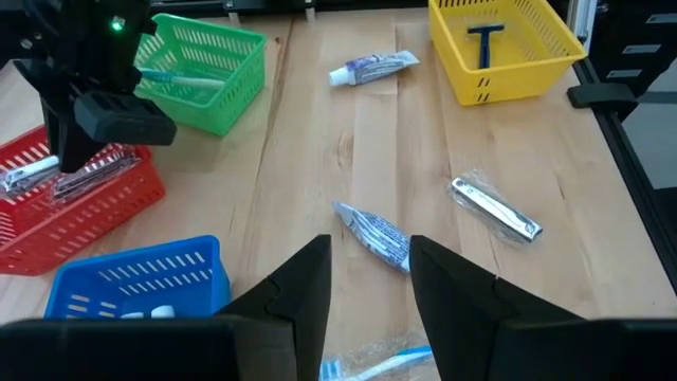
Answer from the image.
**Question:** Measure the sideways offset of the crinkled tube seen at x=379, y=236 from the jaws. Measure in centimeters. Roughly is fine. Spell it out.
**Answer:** right two centimetres

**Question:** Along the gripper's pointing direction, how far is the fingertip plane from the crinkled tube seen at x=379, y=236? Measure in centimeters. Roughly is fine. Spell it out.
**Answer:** fifteen centimetres

